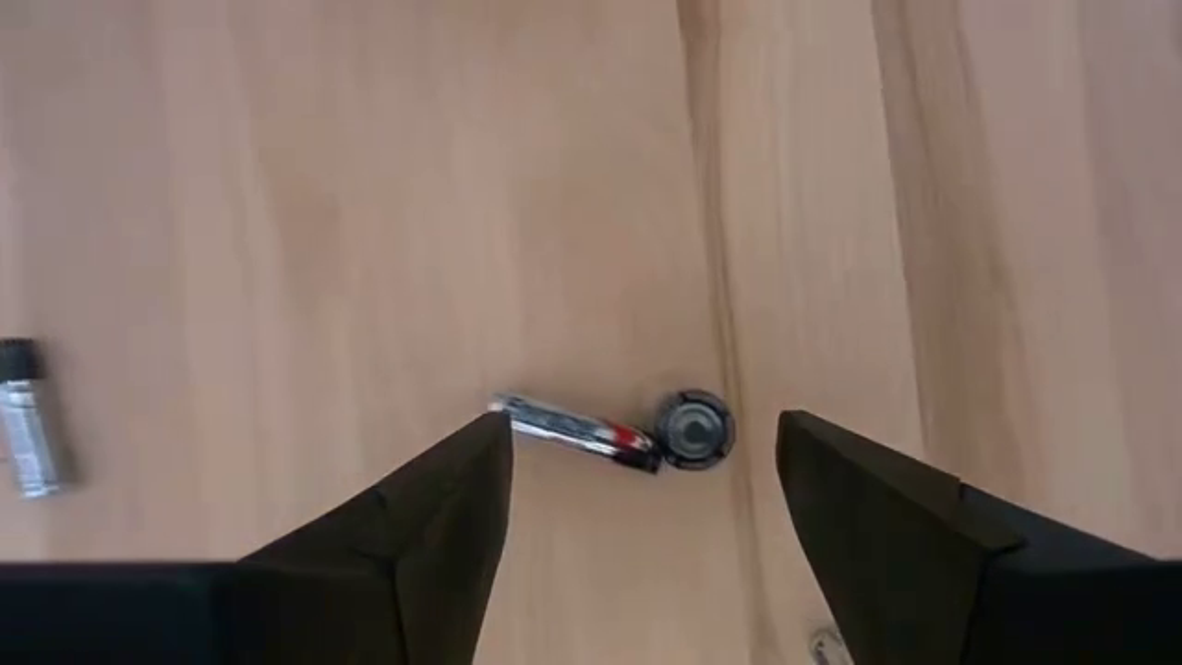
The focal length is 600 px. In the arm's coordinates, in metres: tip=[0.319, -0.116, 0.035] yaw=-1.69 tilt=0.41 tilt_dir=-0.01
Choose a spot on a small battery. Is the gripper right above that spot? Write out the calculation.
Small battery: pixel (617, 442)
Where the gripper would land: (645, 425)
Gap right in the picture ≈ -0.007 m
Gap up in the picture ≈ -0.004 m
Picture right, in the arm's axes = (cos(yaw), sin(yaw)) = (cos(-1.69), sin(-1.69)) = (-0.119, -0.993)
Picture up, in the arm's axes = (-sin(yaw), cos(yaw)) = (0.993, -0.119)
Move = gap right × picture right + gap up × picture up = -0.007 × (-0.119, -0.993) + (-0.004) × (0.993, -0.119) = (-0.003, 0.007) m
Target = tip + move = (0.319, -0.116) + (-0.003, 0.007) = (0.316, -0.109) m
Length of the move = √((-0.003)² + 0.007²) = 0.008 m
Lined up (within 0.02 m)? 0.008 < 0.02, so yes
